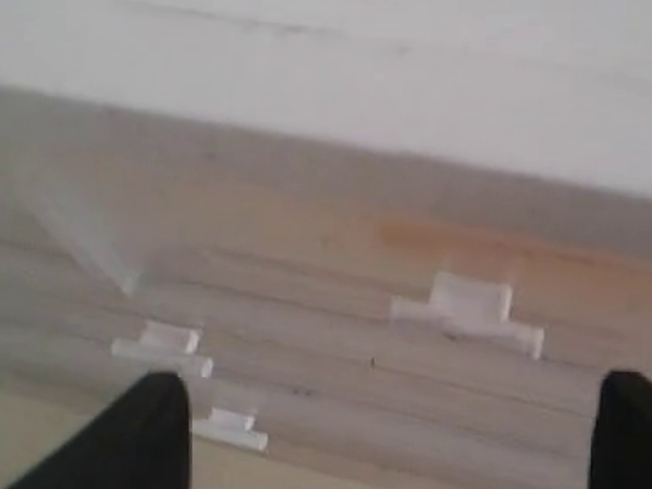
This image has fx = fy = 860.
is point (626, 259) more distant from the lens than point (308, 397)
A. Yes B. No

B

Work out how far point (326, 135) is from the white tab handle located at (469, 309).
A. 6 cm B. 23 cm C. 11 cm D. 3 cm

A

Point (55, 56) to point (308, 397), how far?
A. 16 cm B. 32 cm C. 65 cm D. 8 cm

A

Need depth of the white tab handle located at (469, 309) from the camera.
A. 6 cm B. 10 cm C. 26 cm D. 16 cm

D

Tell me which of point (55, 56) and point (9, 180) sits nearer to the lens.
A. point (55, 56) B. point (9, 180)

A

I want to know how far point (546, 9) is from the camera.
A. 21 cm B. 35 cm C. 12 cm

C

